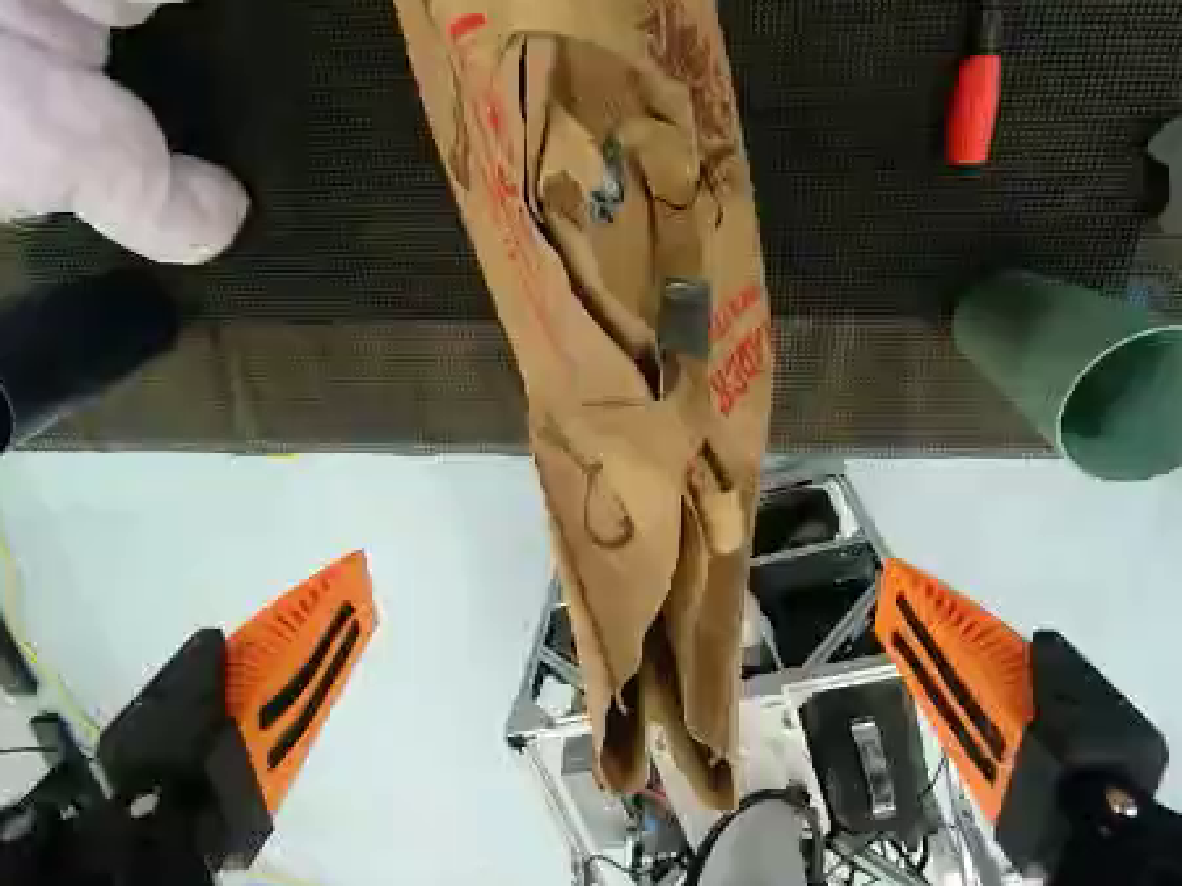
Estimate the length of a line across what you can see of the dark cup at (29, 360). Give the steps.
Actual size ≈ 8.4 cm
Opposite edges: (9, 297), (49, 422)
Apparent size = √((49 − 9)² + (422 − 297)²) = 131 px
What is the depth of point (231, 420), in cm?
53.4
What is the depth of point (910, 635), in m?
0.161
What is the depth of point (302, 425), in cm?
53.1
